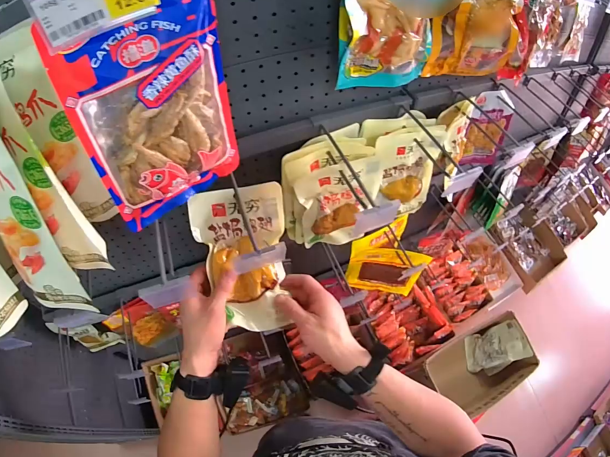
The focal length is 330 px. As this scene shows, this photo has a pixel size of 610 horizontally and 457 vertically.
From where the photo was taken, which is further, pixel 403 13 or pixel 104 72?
pixel 403 13

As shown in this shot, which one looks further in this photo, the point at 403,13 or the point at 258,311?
the point at 258,311

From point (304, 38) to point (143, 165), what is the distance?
0.26 m

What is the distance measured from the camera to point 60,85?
0.20 meters

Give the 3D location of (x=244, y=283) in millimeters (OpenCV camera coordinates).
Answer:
(-77, 71, 423)

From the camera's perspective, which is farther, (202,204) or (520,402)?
(520,402)

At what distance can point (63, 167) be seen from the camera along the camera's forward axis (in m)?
0.27

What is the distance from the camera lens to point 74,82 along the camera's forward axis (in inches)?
7.88

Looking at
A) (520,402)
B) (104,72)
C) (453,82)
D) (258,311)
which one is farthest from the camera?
(520,402)

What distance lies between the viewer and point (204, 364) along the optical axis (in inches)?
14.84

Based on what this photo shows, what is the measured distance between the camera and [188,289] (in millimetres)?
401

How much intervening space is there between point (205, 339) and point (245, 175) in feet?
0.91

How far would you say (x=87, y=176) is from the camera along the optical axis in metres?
0.30

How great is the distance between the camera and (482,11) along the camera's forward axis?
349 millimetres

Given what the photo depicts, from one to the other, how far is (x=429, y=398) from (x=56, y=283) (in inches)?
17.53

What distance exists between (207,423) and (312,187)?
1.217 ft

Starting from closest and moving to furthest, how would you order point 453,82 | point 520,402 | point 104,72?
point 104,72, point 453,82, point 520,402

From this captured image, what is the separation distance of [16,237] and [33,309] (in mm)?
585

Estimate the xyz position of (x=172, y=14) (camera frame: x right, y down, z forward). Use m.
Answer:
(-0.111, -0.179, 0.222)

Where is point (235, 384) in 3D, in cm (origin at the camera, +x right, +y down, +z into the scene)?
(-9.1, 20.9, 40.5)

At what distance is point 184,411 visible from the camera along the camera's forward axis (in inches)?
14.43

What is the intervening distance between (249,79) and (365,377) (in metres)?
0.41

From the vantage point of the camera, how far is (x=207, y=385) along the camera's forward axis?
1.232 feet
